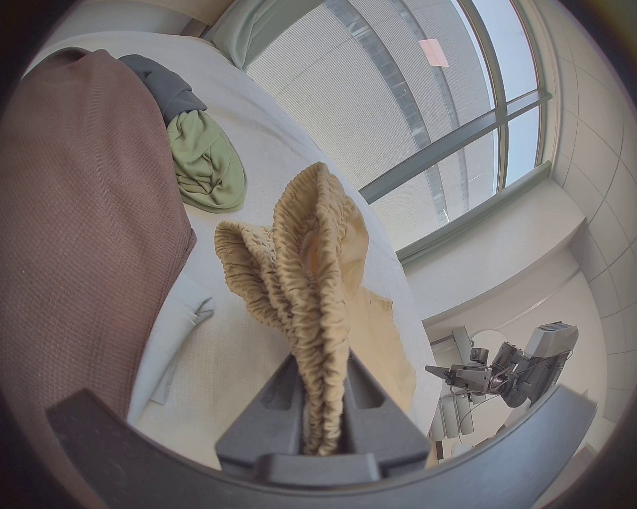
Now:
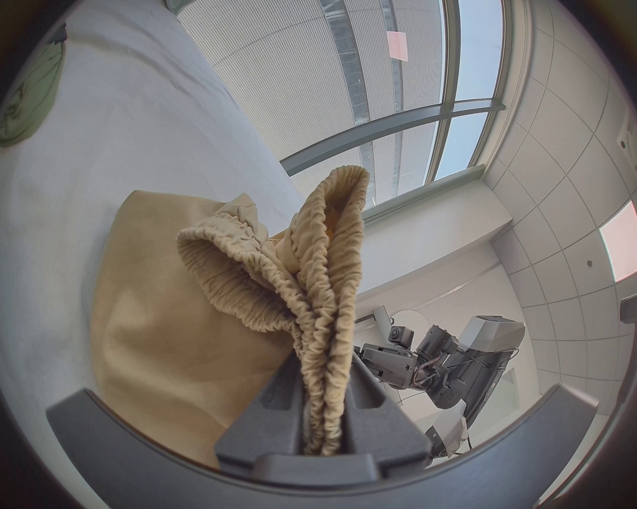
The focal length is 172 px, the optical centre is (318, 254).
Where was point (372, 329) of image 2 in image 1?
[452, 351]
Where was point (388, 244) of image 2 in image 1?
[466, 261]
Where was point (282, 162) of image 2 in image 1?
[360, 191]
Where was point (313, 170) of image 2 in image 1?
[389, 196]
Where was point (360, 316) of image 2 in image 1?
[439, 338]
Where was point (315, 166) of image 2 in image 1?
[390, 192]
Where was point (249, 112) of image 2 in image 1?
[328, 153]
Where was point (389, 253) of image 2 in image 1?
[468, 270]
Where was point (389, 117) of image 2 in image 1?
[450, 135]
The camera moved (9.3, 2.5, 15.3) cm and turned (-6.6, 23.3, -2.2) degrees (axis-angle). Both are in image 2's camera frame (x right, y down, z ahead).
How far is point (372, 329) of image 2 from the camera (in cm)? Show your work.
In image 1: (452, 351)
Lens distortion: too large to triangulate
Depth ≈ 230.4 cm
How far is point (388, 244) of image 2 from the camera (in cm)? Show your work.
In image 1: (466, 261)
Lens distortion: too large to triangulate
Depth ≈ 195.4 cm
